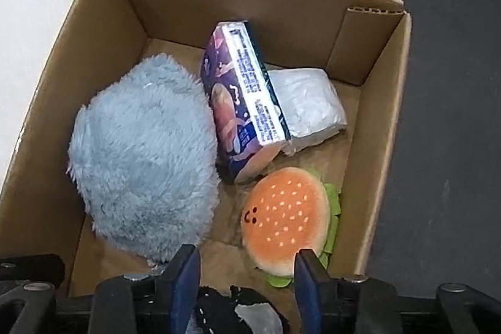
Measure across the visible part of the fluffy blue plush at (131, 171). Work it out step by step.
Physical span ~ 6.9 cm
Endpoints: (80, 196), (215, 133)
Span in pixels = sqrt((215 - 80)**2 + (196 - 133)**2) = 149 px
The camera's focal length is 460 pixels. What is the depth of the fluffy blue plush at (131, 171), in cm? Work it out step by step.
Depth = focal length * physical span / span in pixels = 460 * 6.9 / 149 = 21.3 cm
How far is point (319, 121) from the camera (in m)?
0.238
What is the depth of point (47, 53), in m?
0.304
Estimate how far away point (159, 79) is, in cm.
21.8
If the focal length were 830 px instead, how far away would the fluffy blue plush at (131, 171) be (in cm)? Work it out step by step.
Depth = focal length * physical span / span in pixels = 830 * 6.9 / 149 = 38.4 cm
